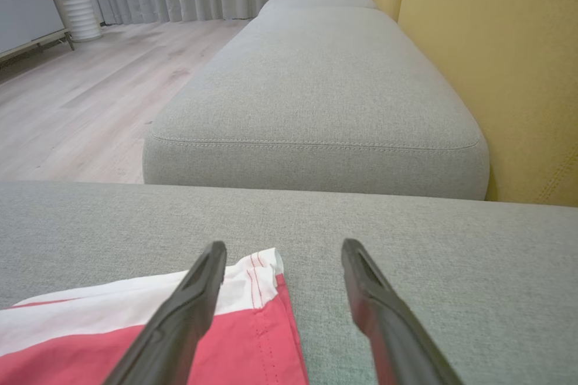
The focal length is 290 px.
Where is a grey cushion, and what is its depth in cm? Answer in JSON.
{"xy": [319, 109], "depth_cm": 44.1}
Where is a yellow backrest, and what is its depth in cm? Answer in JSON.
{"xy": [540, 54], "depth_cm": 36.0}
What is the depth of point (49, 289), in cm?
18.8
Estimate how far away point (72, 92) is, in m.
1.589
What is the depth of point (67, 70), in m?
1.941
